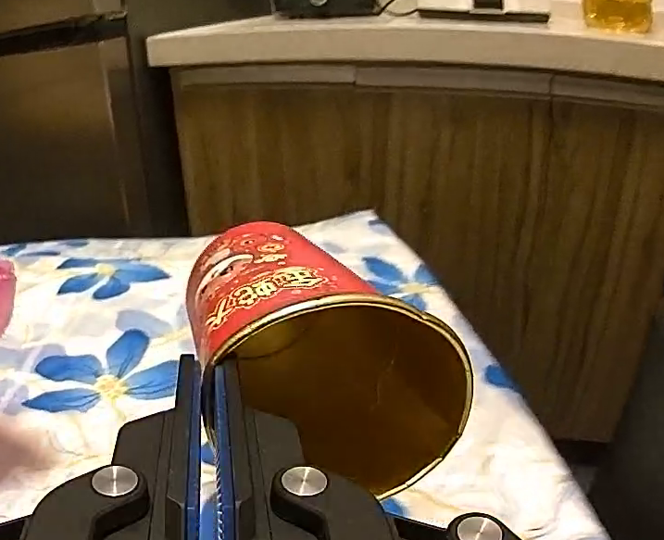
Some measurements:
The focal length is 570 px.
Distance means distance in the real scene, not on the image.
Operator: How far is it from the spot at (124, 498) over to the spot at (444, 383)?
Robot: 9.8 centimetres
Operator: what is distance between the spot at (542, 140) and the spot at (460, 55)
Robot: 16.9 centimetres
Operator: How far is the spot at (444, 383) from me, looking through this camera?
Robot: 15.3 centimetres
Operator: Does the spot at (191, 449) lie farther from the camera than the spot at (453, 280)?
Robot: no
Operator: which one closer to camera, the spot at (124, 498) or the spot at (542, 140)?
Robot: the spot at (124, 498)
